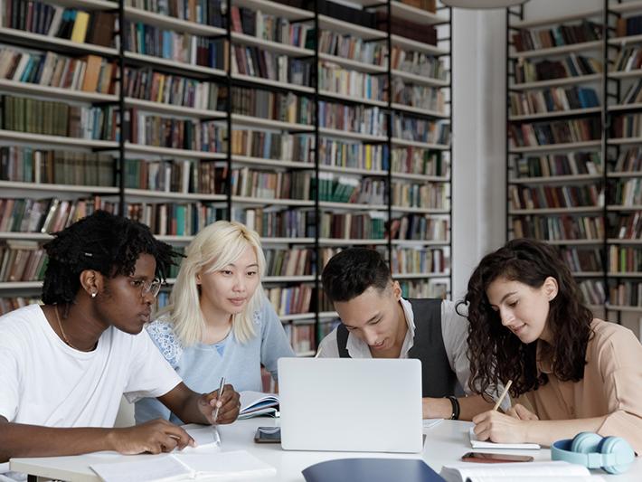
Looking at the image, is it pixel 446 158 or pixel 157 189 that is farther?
pixel 446 158

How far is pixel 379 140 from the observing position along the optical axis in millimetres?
6508

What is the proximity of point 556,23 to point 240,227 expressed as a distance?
16.6 ft

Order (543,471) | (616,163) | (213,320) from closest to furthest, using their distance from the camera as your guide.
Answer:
(543,471)
(213,320)
(616,163)

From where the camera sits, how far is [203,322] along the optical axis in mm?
2734

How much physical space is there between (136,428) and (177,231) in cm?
337

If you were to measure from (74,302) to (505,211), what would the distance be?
5.57 metres

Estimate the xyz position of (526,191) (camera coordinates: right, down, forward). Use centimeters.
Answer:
(171, -41, 705)

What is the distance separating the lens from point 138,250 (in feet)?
7.18

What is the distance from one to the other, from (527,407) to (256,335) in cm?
96

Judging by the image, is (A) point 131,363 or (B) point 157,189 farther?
(B) point 157,189

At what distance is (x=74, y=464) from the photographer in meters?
1.77

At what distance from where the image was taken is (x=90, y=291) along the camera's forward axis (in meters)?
2.14

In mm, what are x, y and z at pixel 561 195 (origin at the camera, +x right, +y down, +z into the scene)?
(1935, -364, 6840)

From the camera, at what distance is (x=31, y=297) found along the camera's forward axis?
14.9ft

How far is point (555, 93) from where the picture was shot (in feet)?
22.4

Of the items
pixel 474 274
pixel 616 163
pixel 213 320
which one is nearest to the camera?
pixel 474 274

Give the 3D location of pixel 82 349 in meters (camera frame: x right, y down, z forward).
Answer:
(-0.61, 0.28, 2.18)

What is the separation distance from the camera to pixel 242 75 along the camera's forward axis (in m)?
5.52

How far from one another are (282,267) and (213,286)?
3097 millimetres

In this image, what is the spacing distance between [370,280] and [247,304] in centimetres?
55

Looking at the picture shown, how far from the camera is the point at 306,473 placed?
1.61m

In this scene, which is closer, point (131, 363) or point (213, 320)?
point (131, 363)
